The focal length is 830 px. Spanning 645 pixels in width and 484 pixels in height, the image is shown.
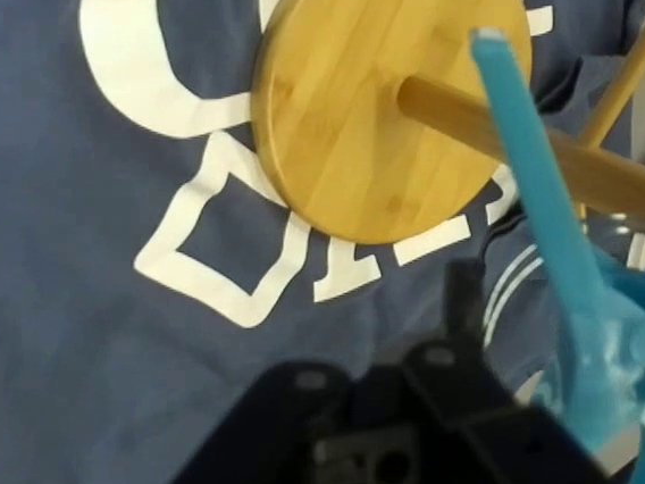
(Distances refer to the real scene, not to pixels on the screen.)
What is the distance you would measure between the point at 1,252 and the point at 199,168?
8.4 centimetres

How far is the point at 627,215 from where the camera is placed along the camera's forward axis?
0.30 metres

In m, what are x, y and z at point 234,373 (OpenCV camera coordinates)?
(-0.043, 0.067, 0.444)

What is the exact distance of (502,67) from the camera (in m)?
0.17

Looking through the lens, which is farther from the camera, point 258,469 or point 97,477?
point 97,477

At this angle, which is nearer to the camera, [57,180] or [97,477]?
[57,180]

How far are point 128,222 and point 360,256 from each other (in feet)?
0.42

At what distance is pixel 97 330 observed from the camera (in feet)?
1.29

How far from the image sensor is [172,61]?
354 millimetres

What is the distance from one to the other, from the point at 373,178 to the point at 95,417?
0.17 metres

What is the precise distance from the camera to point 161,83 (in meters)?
0.35

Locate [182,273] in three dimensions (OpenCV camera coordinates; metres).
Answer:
(-0.063, 0.014, 0.401)

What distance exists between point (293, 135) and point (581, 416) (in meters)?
0.25

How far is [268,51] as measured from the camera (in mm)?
365

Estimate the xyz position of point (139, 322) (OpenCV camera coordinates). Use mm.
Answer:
(-81, 36, 401)

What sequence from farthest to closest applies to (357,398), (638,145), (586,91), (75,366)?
(638,145)
(586,91)
(75,366)
(357,398)

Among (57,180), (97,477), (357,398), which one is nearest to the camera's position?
(357,398)

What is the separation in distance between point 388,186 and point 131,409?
0.16 meters

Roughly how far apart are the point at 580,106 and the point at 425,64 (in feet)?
0.40

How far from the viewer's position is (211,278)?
41.0 centimetres

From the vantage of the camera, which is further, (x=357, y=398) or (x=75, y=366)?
(x=75, y=366)

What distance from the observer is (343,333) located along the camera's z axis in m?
0.47

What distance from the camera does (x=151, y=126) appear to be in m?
0.36
